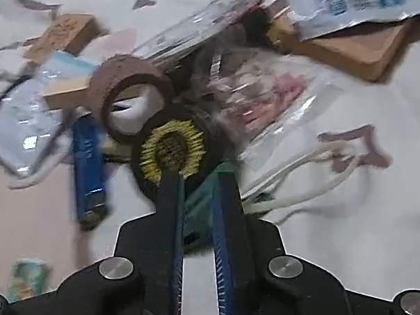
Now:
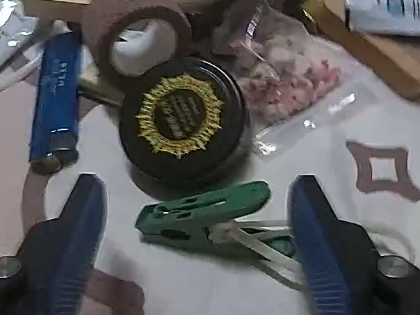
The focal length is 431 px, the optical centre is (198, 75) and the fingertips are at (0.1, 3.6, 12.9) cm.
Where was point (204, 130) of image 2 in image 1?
[193, 158]
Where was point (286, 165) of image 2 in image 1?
[270, 169]
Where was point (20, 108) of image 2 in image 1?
[62, 184]
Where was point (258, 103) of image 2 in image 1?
[238, 126]
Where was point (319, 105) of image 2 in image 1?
[289, 111]
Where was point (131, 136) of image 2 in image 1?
[141, 180]
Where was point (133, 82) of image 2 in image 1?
[136, 138]
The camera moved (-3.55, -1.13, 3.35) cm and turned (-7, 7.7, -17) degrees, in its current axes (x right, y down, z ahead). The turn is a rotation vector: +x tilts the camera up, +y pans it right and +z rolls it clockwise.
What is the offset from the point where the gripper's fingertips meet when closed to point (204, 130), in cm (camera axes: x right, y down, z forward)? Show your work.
Match in image 1: (193, 158)
Lens distortion: small
Without the rotation = (193, 158) rotated by (7, -7.7, 17) degrees = (120, 92)
Parallax in x = 120 - 204 = -84 px
Pixels from centre = 120 - 198 = -78 px
Depth = (focal length * move right - pixels from centre * move ahead) / parallax = (431 * (-3.55) - (-78) * 3.35) / (-84) = (-1530.05 - (-261.3)) / (-84) = -1268.75 / (-84) = 15.1 cm
Right of the camera = (x - centre x) * depth / focal length = (204 - 198) * 15.1 / 431 = 0.2 cm
Down from the camera = (y - centre y) * depth / focal length = (130 - 75) * 15.1 / 431 = 1.9 cm
From the fingertips = (right, down, depth) - fingertips = (0.2, 1.9, 15.1) - (0.1, 3.6, 12.9) = (0.1, -1.7, 2.2) cm
Is that point where the fingertips would close? no
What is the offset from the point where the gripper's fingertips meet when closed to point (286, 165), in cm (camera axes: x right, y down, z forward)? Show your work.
Match in image 1: (270, 169)
Lens distortion: small
Without the rotation = (270, 169) rotated by (7, -7.7, 17) degrees = (189, 123)
Parallax in x = 189 - 286 = -97 px
Pixels from centre = 189 - 198 = -9 px
Depth = (focal length * move right - pixels from centre * move ahead) / parallax = (431 * (-3.55) - (-9) * 3.35) / (-97) = (-1530.05 - (-30.15)) / (-97) = -1499.9 / (-97) = 15.5 cm
Right of the camera = (x - centre x) * depth / focal length = (286 - 198) * 15.5 / 431 = 3.2 cm
Down from the camera = (y - centre y) * depth / focal length = (165 - 75) * 15.5 / 431 = 3.2 cm
From the fingertips = (right, down, depth) - fingertips = (3.2, 3.2, 15.5) - (0.1, 3.6, 12.9) = (3.1, -0.4, 2.6) cm
Is that point where the fingertips would close? no
